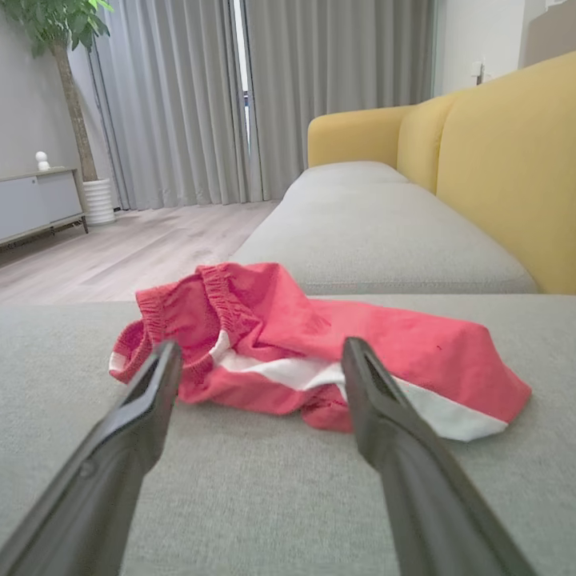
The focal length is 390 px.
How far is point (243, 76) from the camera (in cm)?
343.0
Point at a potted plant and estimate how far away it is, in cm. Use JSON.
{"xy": [61, 25], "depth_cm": 286.4}
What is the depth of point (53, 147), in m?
3.200
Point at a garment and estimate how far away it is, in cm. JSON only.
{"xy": [260, 337], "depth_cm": 30.1}
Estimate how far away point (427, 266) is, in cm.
65.0
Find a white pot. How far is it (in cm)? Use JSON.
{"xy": [97, 189], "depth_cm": 327.4}
